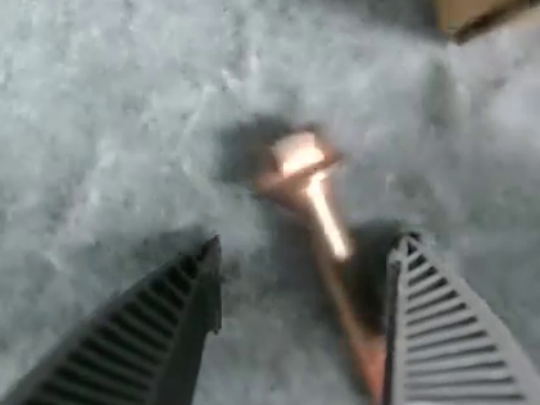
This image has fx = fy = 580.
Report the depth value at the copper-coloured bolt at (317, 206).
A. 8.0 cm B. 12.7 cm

B. 12.7 cm

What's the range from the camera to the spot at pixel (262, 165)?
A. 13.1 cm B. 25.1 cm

A. 13.1 cm

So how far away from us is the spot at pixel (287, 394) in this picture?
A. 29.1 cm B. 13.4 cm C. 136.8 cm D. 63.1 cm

B. 13.4 cm

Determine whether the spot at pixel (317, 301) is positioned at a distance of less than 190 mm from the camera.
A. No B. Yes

B. Yes

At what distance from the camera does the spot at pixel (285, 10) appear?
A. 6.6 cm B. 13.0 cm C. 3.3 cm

B. 13.0 cm

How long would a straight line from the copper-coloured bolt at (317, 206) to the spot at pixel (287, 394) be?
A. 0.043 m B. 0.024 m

A. 0.043 m

